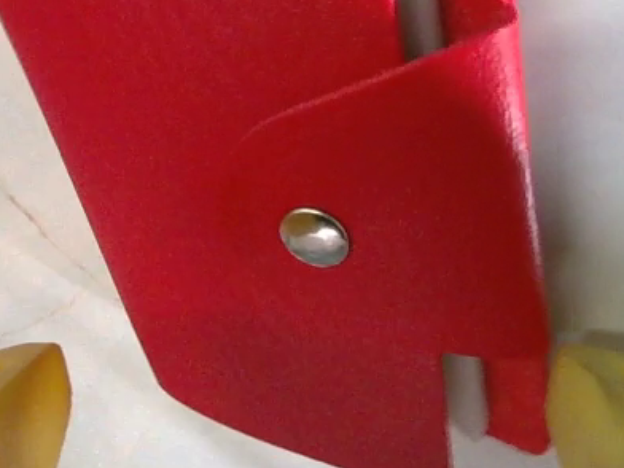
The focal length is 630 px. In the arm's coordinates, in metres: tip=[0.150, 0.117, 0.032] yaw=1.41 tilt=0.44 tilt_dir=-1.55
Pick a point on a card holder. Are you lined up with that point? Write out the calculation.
Card holder: pixel (209, 54)
Where the gripper would land: (330, 334)
Gap right in the picture ~ -0.019 m
Gap up in the picture ~ 0.046 m
Picture right, in the arm's axes = (cos(yaw), sin(yaw)) = (cos(1.41), sin(1.41)) = (0.160, 0.987)
Picture up, in the arm's axes = (-sin(yaw), cos(yaw)) = (-0.987, 0.160)
Move = gap right * picture right + gap up * picture up = -0.019 * (0.160, 0.987) + 0.046 * (-0.987, 0.160) = (-0.048, -0.011) m
Goal = tip + move = (0.150, 0.117) + (-0.048, -0.011) = (0.102, 0.106) m
Length of the move = sqrt((-0.048)**2 + (-0.011)**2) = 0.049 m
Lined up (within 0.02 m)? 0.049 >= 0.02, so no
